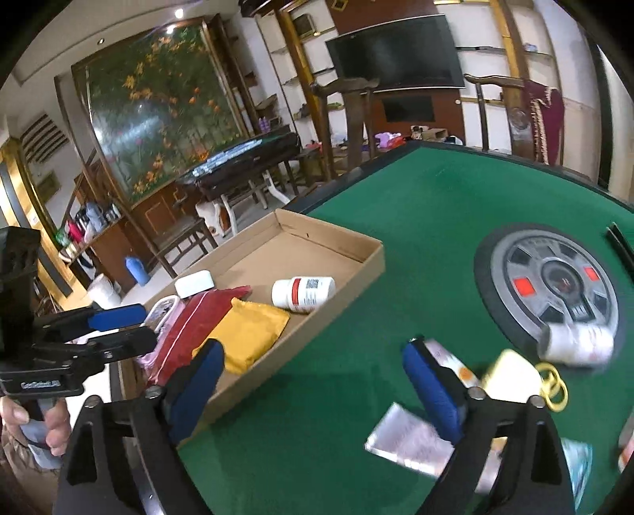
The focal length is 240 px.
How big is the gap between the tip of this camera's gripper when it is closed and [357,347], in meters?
0.083

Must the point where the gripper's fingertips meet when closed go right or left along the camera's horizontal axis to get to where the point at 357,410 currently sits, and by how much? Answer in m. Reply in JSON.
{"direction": "right", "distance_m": 0.031}

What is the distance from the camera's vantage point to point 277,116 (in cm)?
289.6

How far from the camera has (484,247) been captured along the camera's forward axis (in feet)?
0.779

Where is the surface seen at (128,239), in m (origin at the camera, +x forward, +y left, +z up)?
(2.080, 2.021, 0.371)

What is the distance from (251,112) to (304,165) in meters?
1.375

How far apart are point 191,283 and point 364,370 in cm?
23.1

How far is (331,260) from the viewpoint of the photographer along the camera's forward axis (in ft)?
0.967

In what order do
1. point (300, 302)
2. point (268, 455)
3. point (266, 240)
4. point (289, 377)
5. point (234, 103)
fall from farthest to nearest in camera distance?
point (234, 103) > point (266, 240) > point (300, 302) > point (289, 377) > point (268, 455)

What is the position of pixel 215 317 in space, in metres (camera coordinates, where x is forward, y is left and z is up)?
(0.236, 0.101, -0.046)

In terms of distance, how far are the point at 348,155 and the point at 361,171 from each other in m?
0.361

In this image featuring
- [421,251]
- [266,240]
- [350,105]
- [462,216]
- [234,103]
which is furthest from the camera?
[234,103]

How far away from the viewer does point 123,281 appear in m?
2.123

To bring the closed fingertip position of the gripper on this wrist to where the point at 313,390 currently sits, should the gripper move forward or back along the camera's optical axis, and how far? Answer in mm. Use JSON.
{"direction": "forward", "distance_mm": 51}

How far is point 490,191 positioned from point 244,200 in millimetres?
2965

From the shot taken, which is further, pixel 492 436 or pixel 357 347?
pixel 357 347

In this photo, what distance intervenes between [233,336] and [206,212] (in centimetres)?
237.2

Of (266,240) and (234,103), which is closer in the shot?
(266,240)

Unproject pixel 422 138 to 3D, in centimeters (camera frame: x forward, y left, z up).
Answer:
(176.8, -97.7, 120.7)

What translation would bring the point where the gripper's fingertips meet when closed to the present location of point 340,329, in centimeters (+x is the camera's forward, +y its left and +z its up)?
(8.9, -2.3, -1.5)

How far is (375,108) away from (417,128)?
19.49 inches

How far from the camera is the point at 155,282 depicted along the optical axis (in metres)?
2.103

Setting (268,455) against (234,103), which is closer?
(268,455)

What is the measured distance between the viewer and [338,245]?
29.5 cm

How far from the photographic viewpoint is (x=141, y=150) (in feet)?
6.577

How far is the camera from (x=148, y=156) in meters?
2.091

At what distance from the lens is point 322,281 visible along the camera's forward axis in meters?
0.219
